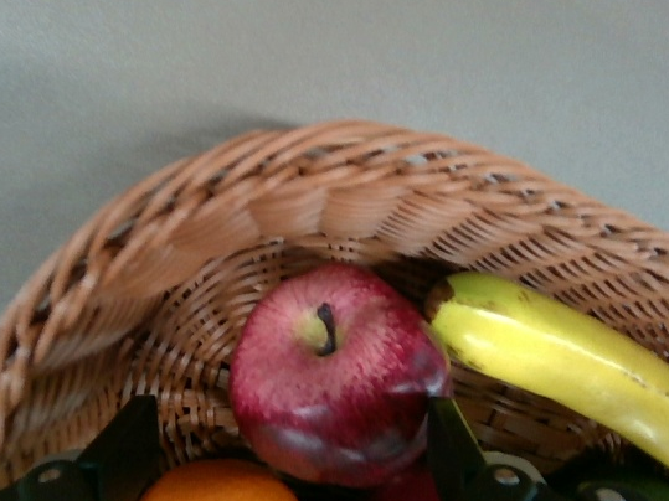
Looking through the camera, the apple near (336, 370) is about 144 mm away.
Checking the point at (427, 141) against the point at (613, 347), the farther from the camera turns out to be the point at (613, 347).
The real-world distance between the apple near (336, 370) and the point at (444, 65) is approximately 138 mm.
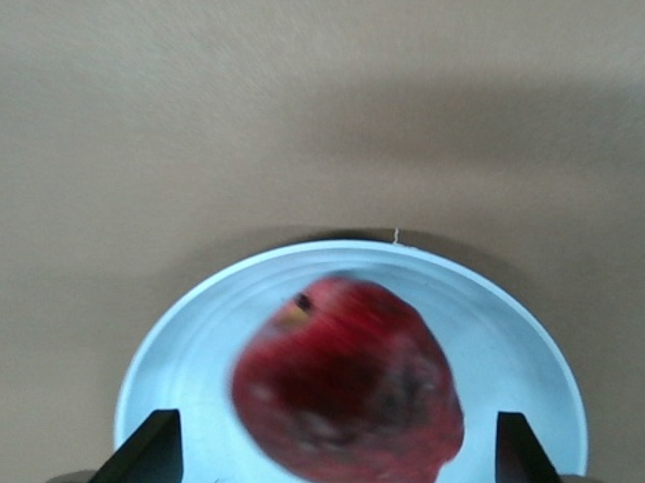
Looking through the camera, the apple near (347, 387) is about 199 mm away.
The real-world distance between the plate near (191, 361) and the apple near (347, 387) is approximately 76 mm.
